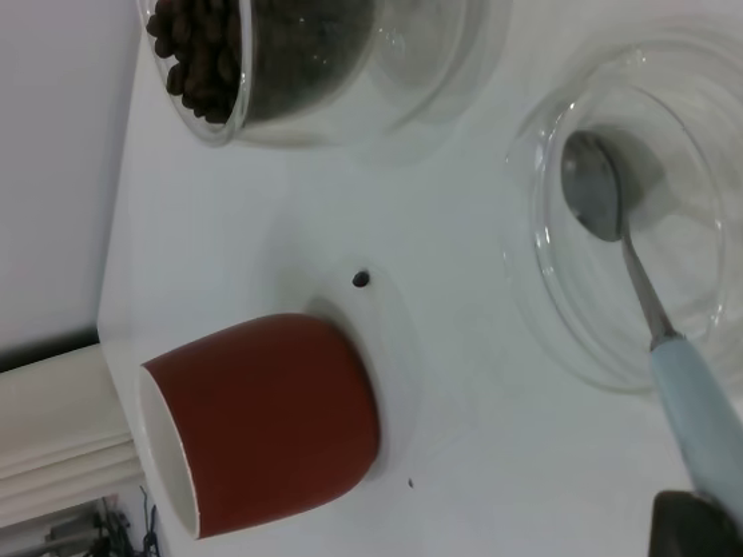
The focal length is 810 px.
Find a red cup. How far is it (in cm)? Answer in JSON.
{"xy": [259, 410], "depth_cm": 33.8}
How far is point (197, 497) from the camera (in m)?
0.330
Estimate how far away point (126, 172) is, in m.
0.648
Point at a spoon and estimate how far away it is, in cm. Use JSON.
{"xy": [726, 466], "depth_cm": 12.3}
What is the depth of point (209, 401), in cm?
33.1
